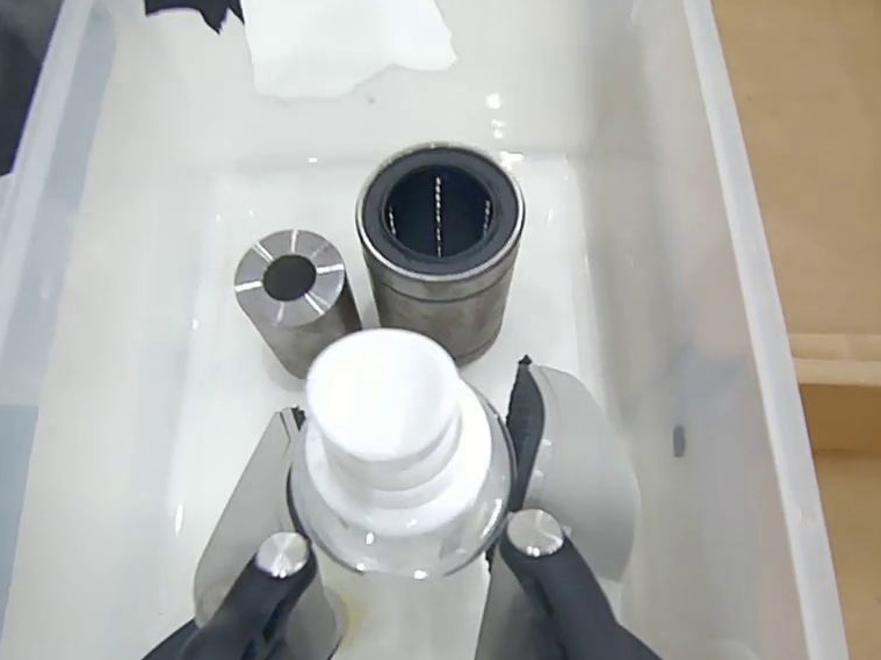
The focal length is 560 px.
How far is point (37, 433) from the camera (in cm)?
14.9
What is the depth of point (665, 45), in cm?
16.8
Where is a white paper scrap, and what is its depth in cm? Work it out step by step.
Location: (349, 26)
Opposite edges: (247, 37), (436, 5)
Size in pixels = sqrt((436 - 247)**2 + (37 - 5)**2) = 192 px
Actual size ~ 7.1 cm
Depth = focal length * actual size / size in pixels = 560 * 7.1 / 192 = 20.7 cm
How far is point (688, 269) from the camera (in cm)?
15.5
